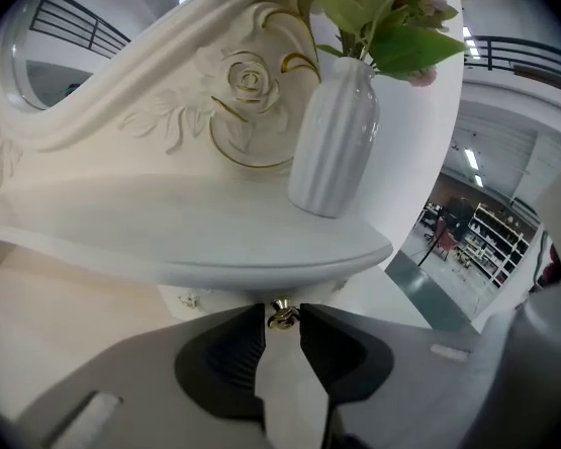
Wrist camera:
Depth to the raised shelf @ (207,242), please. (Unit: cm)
6.9
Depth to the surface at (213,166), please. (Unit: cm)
14.7
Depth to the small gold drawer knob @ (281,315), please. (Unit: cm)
9.3
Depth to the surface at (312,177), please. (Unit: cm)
11.2
